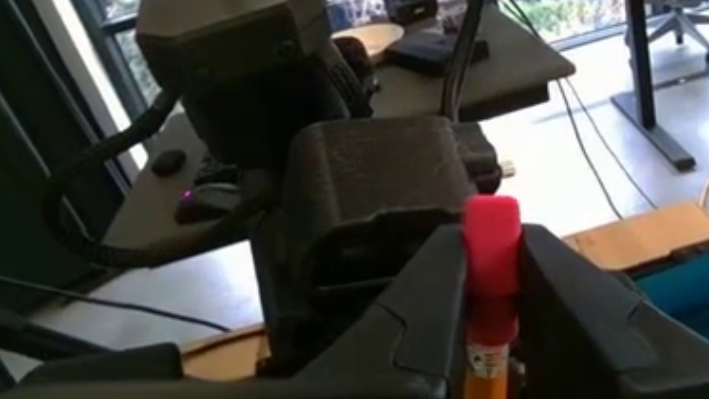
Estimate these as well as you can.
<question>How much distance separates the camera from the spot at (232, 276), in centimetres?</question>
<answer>259 centimetres</answer>
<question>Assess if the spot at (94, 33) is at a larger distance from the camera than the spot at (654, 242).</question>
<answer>yes</answer>
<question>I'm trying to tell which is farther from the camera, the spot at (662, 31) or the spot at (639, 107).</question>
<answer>the spot at (662, 31)</answer>
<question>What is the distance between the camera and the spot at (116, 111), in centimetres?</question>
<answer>317 centimetres</answer>
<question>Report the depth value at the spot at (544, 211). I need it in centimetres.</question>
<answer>232 centimetres</answer>
